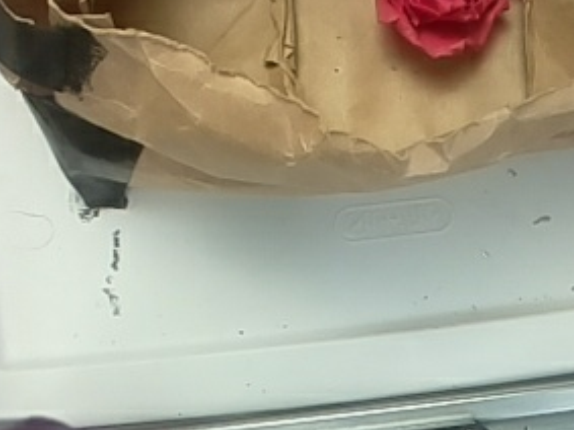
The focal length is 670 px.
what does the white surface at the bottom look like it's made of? smooth plastic, it seems
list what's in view opened brown paper bag, crumpled red wad, white surface
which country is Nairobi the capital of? Kenya
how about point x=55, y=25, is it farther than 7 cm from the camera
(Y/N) Y
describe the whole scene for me An open brown paper bag with black patches at its left side takes up the top of the frame, with a crumpled red wad inside it. It rests on a white surface that has an embossed rounded label, some dark specks and faint black handwriting. A shiny strip runs along the bottom edge.
